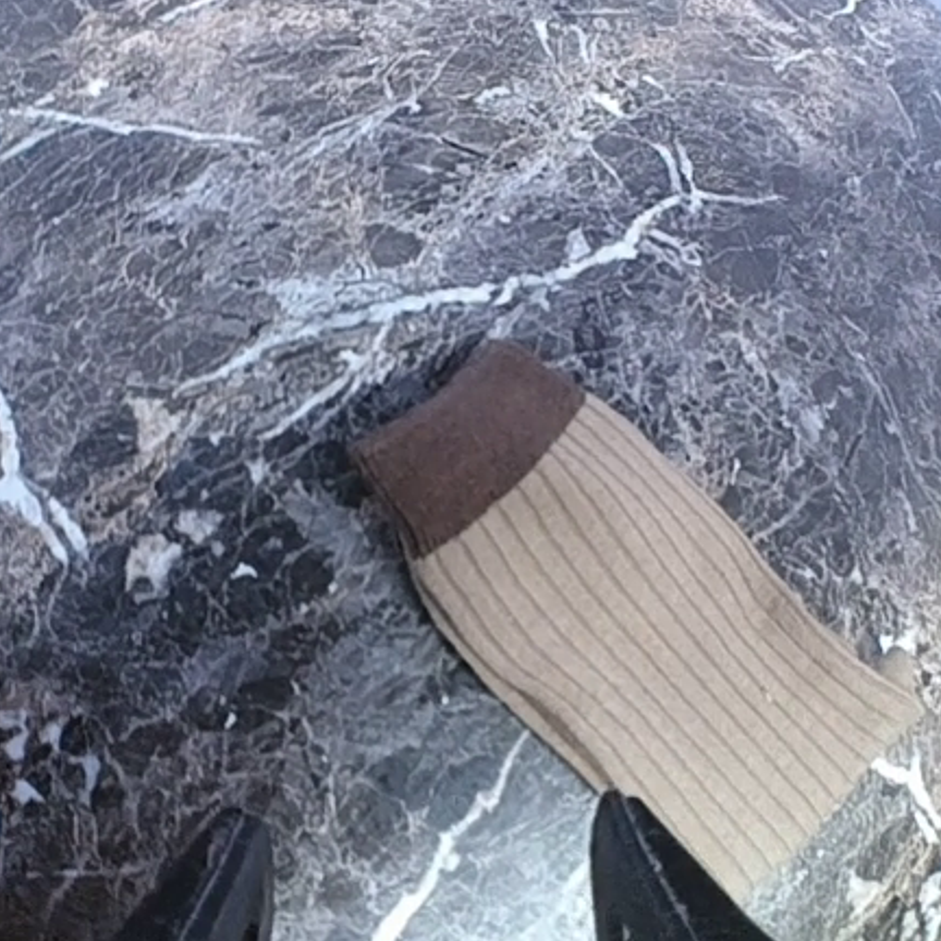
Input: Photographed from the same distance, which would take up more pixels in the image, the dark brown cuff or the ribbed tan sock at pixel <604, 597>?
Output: The ribbed tan sock
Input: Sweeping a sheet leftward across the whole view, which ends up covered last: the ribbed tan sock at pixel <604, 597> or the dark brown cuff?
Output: The dark brown cuff
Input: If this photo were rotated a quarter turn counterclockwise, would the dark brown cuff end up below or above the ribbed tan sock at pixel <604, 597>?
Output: Below
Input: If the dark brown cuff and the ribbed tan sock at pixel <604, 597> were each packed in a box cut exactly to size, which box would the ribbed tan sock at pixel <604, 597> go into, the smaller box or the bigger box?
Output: The bigger box
